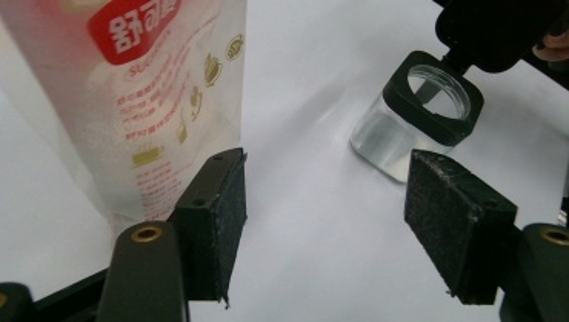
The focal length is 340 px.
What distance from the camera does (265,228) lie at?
25.1cm

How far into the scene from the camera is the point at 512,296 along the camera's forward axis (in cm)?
6.7

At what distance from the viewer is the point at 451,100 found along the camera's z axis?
276 mm

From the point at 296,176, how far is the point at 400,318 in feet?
0.443

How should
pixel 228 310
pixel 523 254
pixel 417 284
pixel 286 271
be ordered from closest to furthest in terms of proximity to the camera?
1. pixel 523 254
2. pixel 228 310
3. pixel 286 271
4. pixel 417 284

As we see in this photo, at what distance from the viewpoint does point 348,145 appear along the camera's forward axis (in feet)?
1.033

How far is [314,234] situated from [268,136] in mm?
96

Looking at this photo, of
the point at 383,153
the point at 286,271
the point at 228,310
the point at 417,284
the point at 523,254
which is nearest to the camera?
the point at 523,254

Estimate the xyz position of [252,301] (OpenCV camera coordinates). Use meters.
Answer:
(-0.021, 0.094, 0.222)

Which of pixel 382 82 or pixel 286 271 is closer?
pixel 286 271

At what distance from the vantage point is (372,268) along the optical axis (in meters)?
0.257

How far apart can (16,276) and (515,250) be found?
0.247 meters

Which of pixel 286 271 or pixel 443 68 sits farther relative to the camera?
pixel 443 68

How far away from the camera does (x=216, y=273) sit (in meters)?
0.077

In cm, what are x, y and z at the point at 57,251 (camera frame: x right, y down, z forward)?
(-14.1, 5.6, 20.8)

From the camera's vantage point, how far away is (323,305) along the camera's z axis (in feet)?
0.762

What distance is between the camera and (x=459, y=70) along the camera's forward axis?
0.282 metres

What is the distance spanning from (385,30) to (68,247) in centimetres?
41.0

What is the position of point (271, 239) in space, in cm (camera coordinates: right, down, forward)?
(-1.0, 5.9, 24.8)

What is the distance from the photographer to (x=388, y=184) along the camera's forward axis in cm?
30.4

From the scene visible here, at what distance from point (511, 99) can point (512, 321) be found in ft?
1.472

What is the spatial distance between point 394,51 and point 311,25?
108 mm
